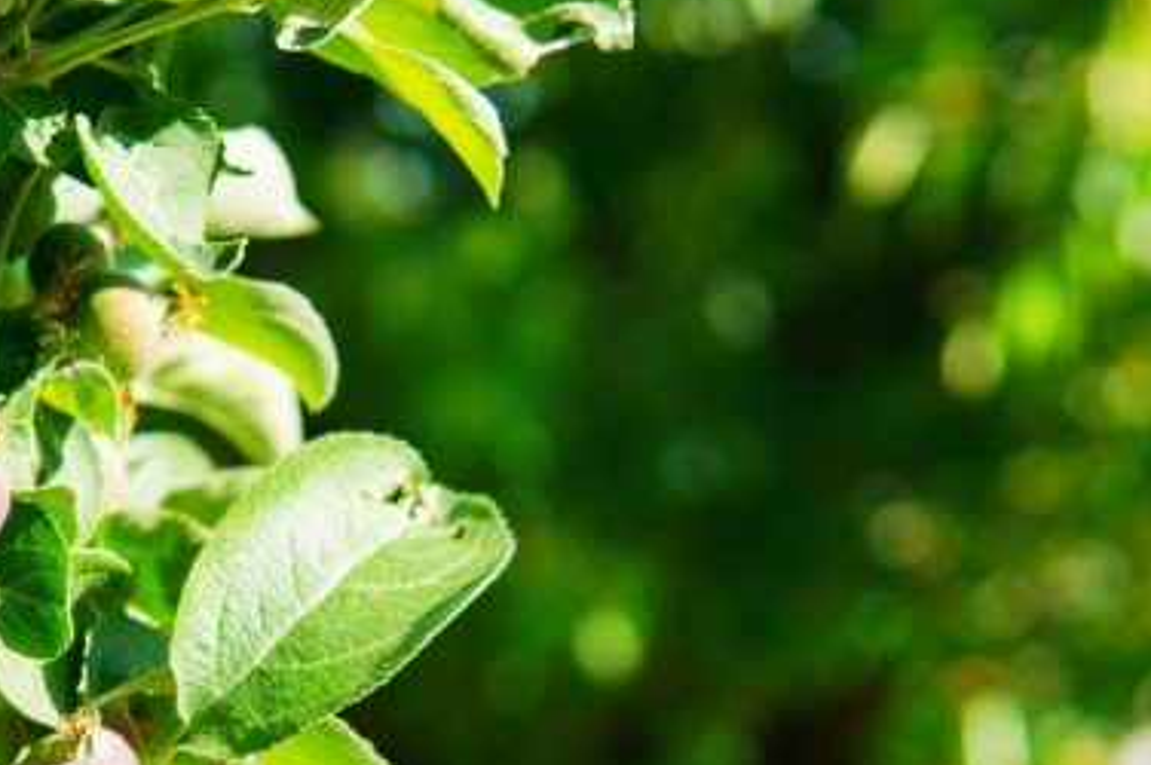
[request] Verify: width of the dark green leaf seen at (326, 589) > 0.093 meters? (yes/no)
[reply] No
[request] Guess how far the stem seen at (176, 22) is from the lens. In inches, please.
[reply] 22.4 inches.
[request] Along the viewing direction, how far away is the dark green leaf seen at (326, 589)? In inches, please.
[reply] It's roughly 24.0 inches from the lens.
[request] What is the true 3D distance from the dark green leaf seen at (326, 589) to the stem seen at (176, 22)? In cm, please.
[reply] ~11.2 centimeters
